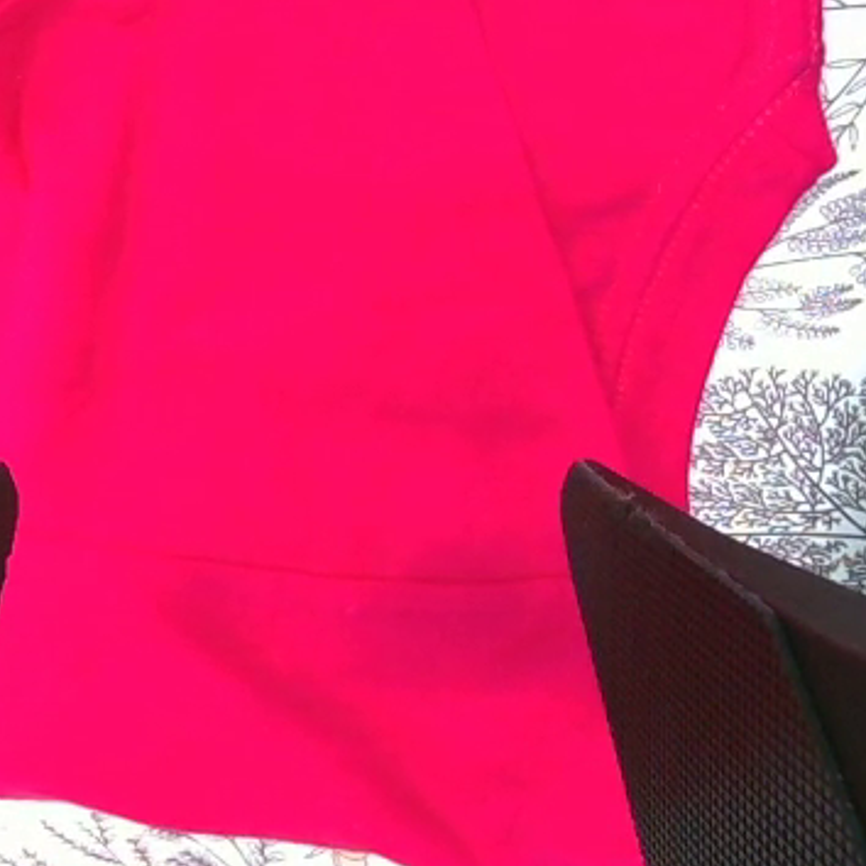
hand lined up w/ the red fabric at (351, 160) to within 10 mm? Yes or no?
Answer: No.
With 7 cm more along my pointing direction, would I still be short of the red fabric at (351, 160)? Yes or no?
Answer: Yes.
